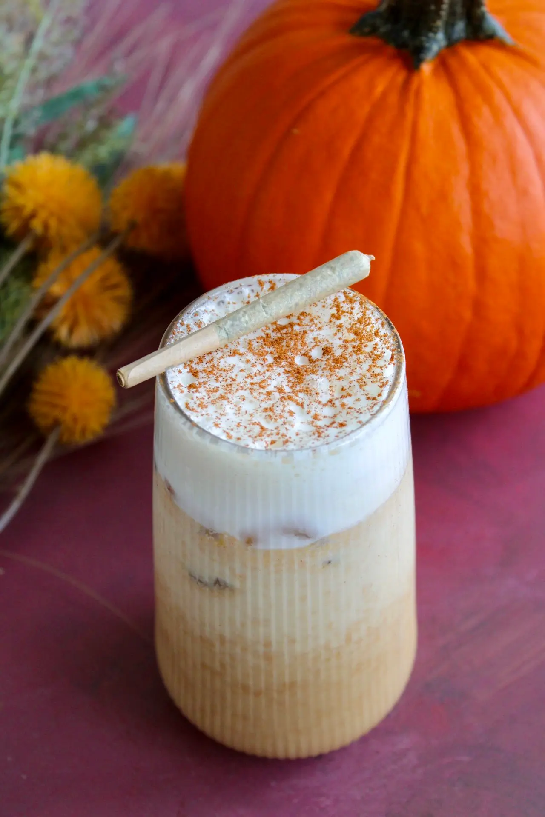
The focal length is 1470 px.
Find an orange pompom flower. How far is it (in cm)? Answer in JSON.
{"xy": [87, 299], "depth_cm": 54.6}
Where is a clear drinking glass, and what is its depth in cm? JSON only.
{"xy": [284, 577], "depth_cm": 40.9}
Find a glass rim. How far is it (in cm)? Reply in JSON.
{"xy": [306, 449], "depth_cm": 38.5}
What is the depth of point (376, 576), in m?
0.427
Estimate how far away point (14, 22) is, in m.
0.681
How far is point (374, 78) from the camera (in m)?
0.502
